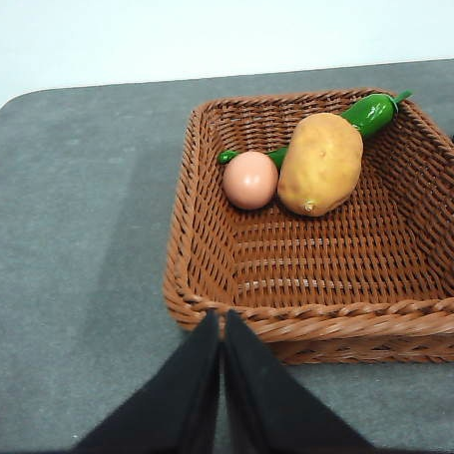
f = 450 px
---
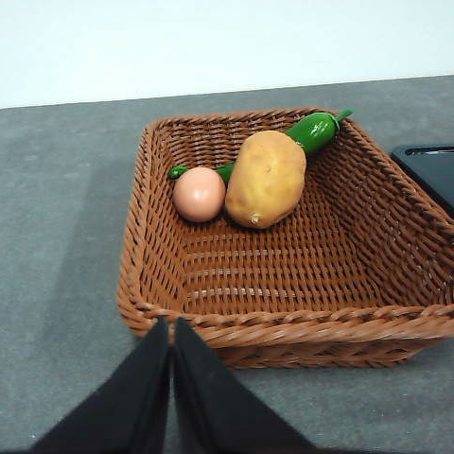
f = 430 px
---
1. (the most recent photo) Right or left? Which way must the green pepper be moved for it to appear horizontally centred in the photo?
left
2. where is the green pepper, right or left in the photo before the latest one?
right
